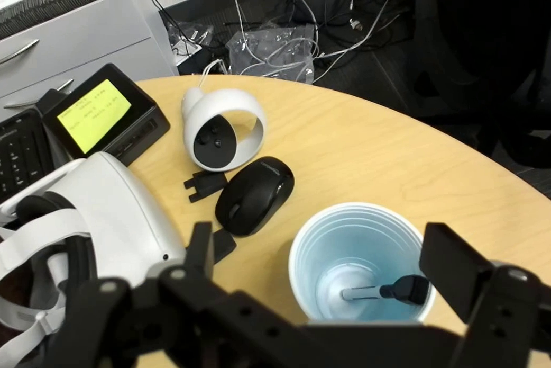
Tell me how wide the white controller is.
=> Around 9.0 centimetres
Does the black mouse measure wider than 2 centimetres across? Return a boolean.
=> True
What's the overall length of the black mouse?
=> Around 9.3 centimetres
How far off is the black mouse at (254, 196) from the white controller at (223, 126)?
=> Around 9.9 centimetres
